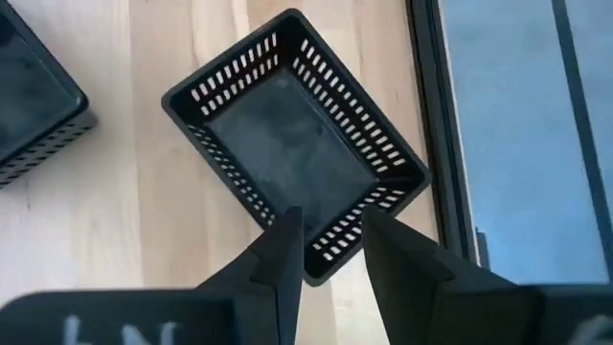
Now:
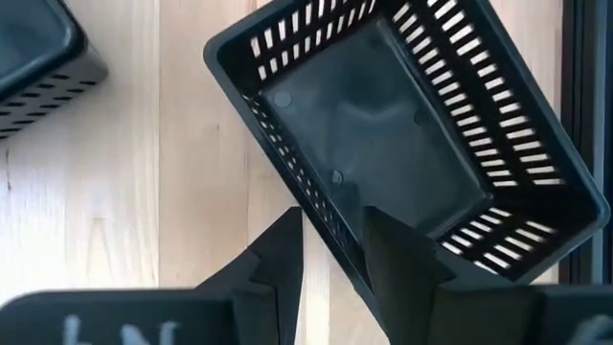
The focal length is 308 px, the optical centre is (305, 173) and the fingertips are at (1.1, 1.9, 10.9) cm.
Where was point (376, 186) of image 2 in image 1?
[294, 182]
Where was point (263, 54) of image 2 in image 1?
[202, 98]
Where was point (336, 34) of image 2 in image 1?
[255, 80]
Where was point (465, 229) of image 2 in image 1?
[361, 203]
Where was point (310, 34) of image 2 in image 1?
[234, 82]
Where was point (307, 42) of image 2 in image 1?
[234, 88]
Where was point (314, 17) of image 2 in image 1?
[233, 72]
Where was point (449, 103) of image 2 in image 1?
[337, 118]
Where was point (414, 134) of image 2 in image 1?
[318, 143]
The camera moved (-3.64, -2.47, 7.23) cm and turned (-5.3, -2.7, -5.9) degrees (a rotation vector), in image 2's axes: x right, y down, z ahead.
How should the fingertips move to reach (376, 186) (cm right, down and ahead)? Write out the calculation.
Match in image 1: (294, 182)
Lens distortion: small
Corrected for the turn = (294, 182) rotated by (5.3, 2.7, 5.9) degrees = (309, 153)
Disparity in x = 309 - 376 = -67 px
Pixels from centre = 309 - 305 = 4 px
Depth = (focal length × move right - pixels from centre × move ahead) / disparity = (308 × (-3.64) - 4 × 7.23) / (-67) = (-1121.12 - 28.92) / (-67) = -1150.04 / (-67) = 17.2 cm
Right of the camera = (x - centre x) × depth / focal length = (376 - 305) × 17.2 / 308 = 4.0 cm
Down from the camera = (y - centre y) × depth / focal length = (186 - 173) × 17.2 / 308 = 0.7 cm
From the fingertips = (right, down, depth) - fingertips = (4.0, 0.7, 17.2) - (1.1, 1.9, 10.9) = (2.9, -1.2, 6.3) cm
Between the fingers? no
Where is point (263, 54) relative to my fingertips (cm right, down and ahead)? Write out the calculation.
Match in image 1: (202, 98)
Lens distortion: small
Corrected for the turn = (202, 98) rotated by (5.3, 2.7, 5.9) degrees = (225, 59)
Disparity in x = 225 - 263 = -38 px
Pixels from centre = 225 - 305 = -80 px
Depth = (focal length × move right - pixels from centre × move ahead) / disparity = (308 × (-3.64) - (-80) × 7.23) / (-38) = (-1121.12 - (-578.4)) / (-38) = -542.72 / (-38) = 14.3 cm
Right of the camera = (x - centre x) × depth / focal length = (263 - 305) × 14.3 / 308 = -2.0 cm
Down from the camera = (y - centre y) × depth / focal length = (54 - 173) × 14.3 / 308 = -5.5 cm
From the fingertips = (right, down, depth) - fingertips = (-2.0, -5.5, 14.3) - (1.1, 1.9, 10.9) = (-3.1, -7.4, 3.4) cm
Between the fingers? no
